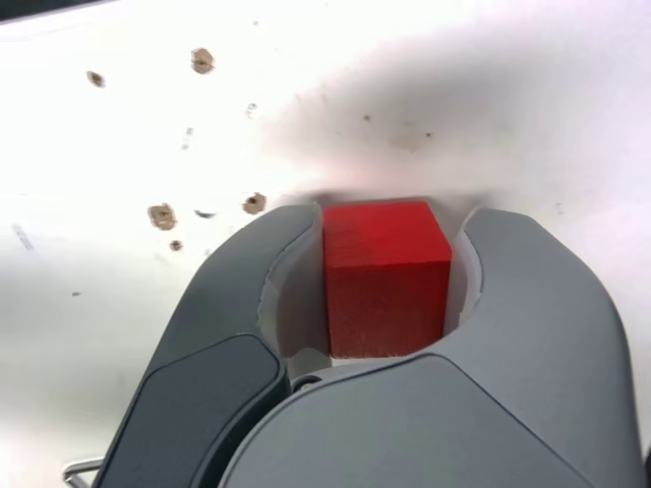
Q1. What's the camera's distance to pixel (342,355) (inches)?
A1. 5.1 inches

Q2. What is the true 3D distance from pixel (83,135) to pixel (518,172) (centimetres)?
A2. 16.7 centimetres

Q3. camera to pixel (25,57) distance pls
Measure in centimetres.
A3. 13.4 centimetres

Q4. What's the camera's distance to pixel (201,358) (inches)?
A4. 2.8 inches

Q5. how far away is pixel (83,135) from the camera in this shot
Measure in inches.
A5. 5.8 inches

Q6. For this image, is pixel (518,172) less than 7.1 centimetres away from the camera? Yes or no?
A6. No

